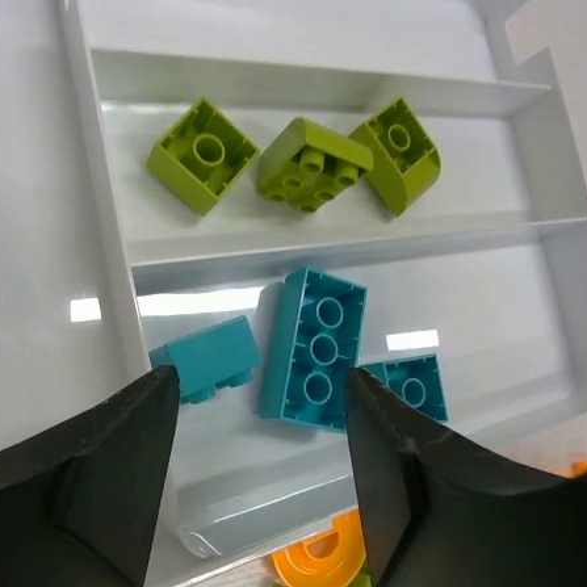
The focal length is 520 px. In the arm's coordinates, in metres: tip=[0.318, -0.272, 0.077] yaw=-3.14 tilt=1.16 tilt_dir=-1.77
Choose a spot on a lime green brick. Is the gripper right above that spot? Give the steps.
Lime green brick: at (204, 154)
Spot straight below the gripper: (225, 390)
Gap right in the image ≈ -0.010 m
Gap up in the image ≈ 0.096 m
Image right, in the arm's axes = (cos(yaw), sin(yaw)) = (cos(-3.14), sin(-3.14)) = (-1.000, -0.002)
Image up, in the arm's axes = (-sin(yaw), cos(yaw)) = (0.002, -1.000)
Move = gap right × image right + gap up × image up = -0.010 × (-1.000, -0.002) + 0.096 × (0.002, -1.000) = (0.010, -0.096) m
Target = tip + move = (0.318, -0.272) + (0.010, -0.096) = (0.328, -0.368) m
Distance to move = √(0.010² + (-0.096)²) = 0.097 m
Lined up (within 0.02 m)? 0.097 ≥ 0.02, so no
